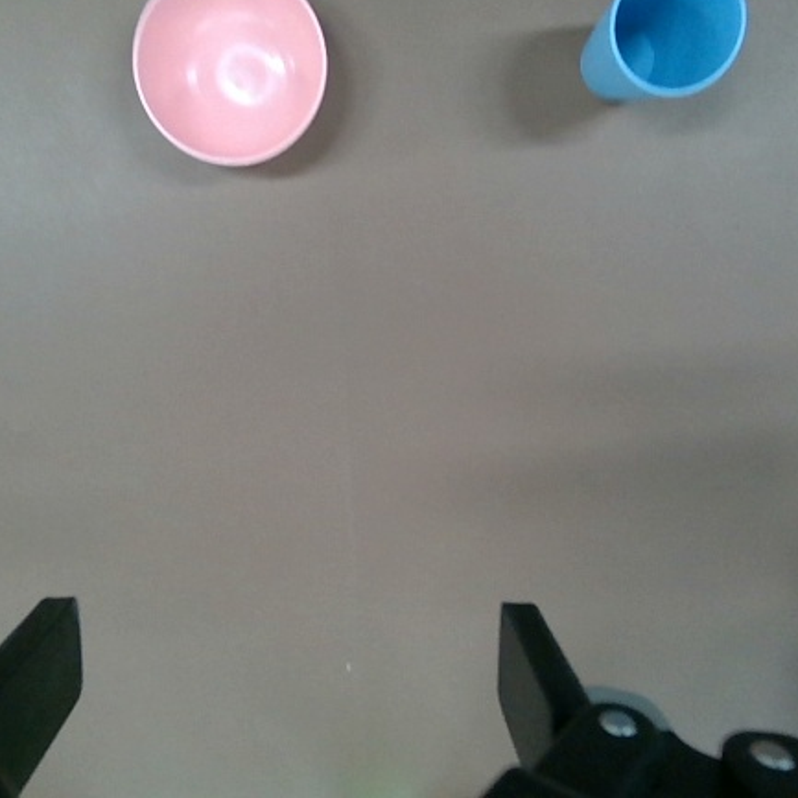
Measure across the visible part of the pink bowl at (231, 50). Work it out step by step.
Actual size ≈ 13.3 cm
Edge pixels: (133, 61), (325, 61)
Size in the image = 325 - 133 = 192 px
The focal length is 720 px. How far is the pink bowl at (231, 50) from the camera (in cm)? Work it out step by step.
Depth = focal length * actual size / size in the image = 720 * 13.3 / 192 = 49.9 cm
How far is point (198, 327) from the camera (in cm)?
57.6
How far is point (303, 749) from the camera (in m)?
0.64
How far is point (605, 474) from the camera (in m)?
0.59
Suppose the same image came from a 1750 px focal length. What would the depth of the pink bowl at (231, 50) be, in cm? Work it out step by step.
Depth = focal length * actual size / size in the image = 1750 * 13.3 / 192 = 121.2 cm
